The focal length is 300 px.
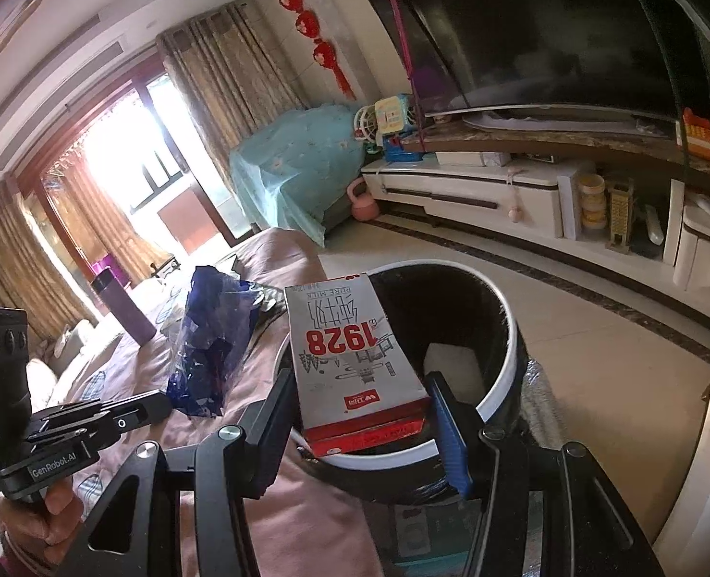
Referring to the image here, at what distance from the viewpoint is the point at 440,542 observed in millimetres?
244

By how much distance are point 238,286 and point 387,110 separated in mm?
1445

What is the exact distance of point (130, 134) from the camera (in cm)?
250.4

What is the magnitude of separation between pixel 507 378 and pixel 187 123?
2.763 m

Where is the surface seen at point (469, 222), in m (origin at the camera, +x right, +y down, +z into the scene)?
(0.465, -0.273, 1.123)

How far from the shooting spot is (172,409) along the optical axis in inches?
6.14

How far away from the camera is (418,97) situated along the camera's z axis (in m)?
1.122

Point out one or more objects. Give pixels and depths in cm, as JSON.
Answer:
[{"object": "milk carton", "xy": [353, 354], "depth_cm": 11.9}, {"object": "bin", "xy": [497, 393], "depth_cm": 15.1}]

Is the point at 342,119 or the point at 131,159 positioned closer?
the point at 342,119

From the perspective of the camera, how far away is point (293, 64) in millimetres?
2006

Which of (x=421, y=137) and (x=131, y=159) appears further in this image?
(x=131, y=159)

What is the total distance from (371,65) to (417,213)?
999 mm

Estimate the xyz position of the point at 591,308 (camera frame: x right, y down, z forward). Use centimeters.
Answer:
(68.8, 5.0, 65.7)

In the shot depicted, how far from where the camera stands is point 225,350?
168mm

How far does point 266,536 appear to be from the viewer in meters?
0.146

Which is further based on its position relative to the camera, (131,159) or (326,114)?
(131,159)

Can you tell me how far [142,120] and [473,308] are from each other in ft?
13.391

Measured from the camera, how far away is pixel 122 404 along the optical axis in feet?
0.435
